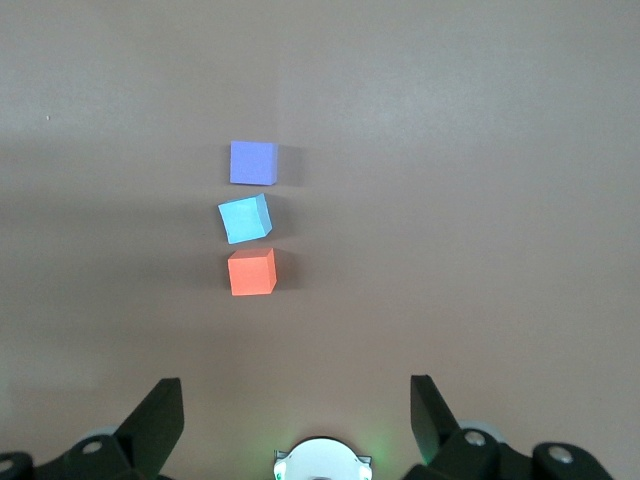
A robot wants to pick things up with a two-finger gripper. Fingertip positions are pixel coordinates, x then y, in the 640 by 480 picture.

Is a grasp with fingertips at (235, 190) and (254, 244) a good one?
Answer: Yes

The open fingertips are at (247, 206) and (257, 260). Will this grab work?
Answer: No

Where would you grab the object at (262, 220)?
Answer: [[230, 195], [266, 238]]

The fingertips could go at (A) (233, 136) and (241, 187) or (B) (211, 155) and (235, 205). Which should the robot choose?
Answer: A

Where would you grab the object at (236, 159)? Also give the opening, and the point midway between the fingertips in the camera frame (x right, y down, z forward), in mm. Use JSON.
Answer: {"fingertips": [[237, 184], [274, 138]], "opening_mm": 90, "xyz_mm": [-101, -120, 582]}

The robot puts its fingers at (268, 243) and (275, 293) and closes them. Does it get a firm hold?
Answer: Yes

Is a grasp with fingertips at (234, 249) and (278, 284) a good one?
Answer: Yes

